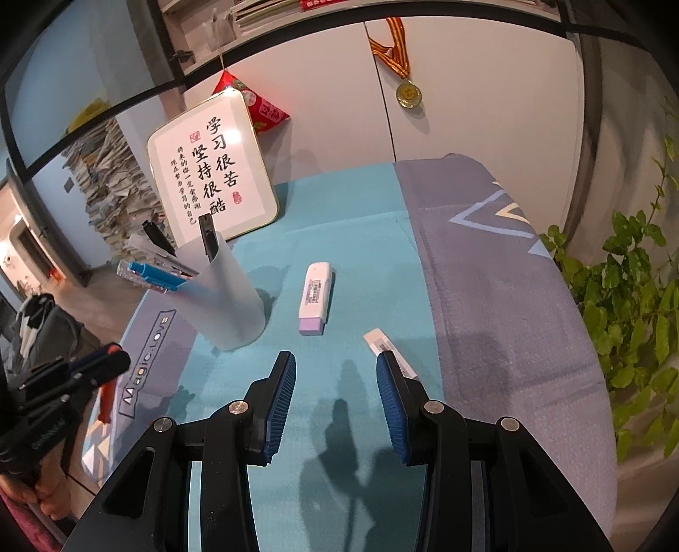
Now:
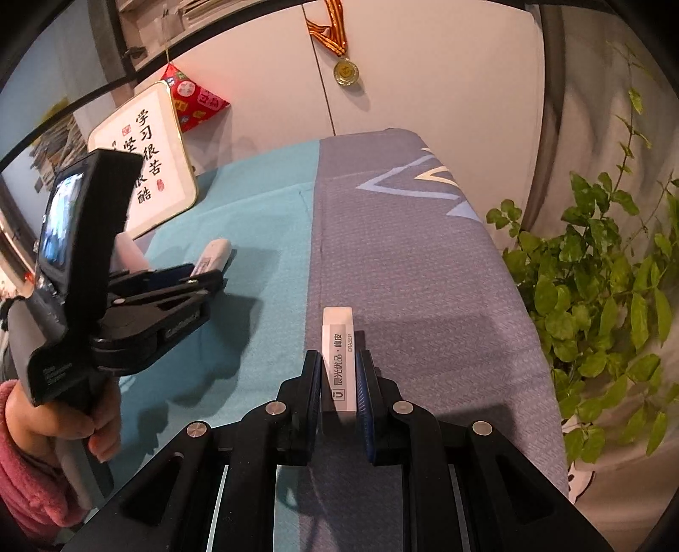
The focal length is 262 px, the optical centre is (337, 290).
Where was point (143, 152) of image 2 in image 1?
[216, 161]
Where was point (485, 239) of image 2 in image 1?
[559, 276]
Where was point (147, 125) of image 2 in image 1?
[219, 134]
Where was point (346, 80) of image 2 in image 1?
[409, 102]
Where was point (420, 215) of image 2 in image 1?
[509, 253]
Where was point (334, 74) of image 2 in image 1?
[397, 95]
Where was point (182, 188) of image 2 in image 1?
[261, 203]
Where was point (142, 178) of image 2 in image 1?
[216, 189]
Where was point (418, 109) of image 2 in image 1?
[473, 134]
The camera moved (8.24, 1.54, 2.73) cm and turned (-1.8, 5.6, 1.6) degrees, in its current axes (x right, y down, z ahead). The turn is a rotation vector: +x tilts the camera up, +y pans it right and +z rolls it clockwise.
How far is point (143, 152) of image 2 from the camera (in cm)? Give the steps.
In image 1: (216, 161)
Lens distortion: too large to triangulate
Depth ≈ 28.5 cm
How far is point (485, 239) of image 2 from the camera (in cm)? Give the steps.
In image 1: (559, 276)
Lens distortion: too large to triangulate
Depth ≈ 18.8 cm
